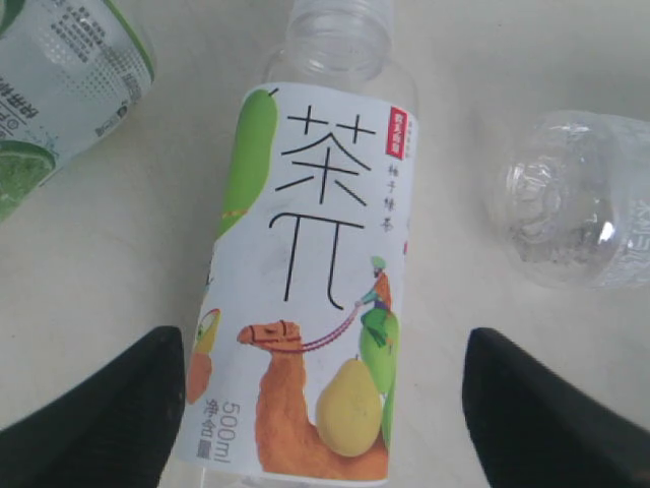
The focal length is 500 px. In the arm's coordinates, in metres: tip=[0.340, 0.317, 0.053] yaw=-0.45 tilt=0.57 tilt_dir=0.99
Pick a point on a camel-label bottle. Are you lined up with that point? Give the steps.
Camel-label bottle: at (316, 295)
Where the gripper would land: (324, 361)
Gap right in the picture ≈ -0.002 m
Gap up in the picture ≈ 0.017 m
Picture right, in the arm's axes = (cos(yaw), sin(yaw)) = (cos(-0.45), sin(-0.45)) = (0.900, -0.435)
Picture up, in the arm's axes = (-sin(yaw), cos(yaw)) = (0.435, 0.900)
Move = gap right * picture right + gap up * picture up = -0.002 * (0.900, -0.435) + 0.017 * (0.435, 0.900) = (0.006, 0.016) m
New position = tip + move = (0.340, 0.317) + (0.006, 0.016) = (0.346, 0.333) m
Distance to move = sqrt(0.006^2 + 0.016^2) = 0.017 m
Lined up (within 0.02 m)? 0.017 < 0.02, so yes
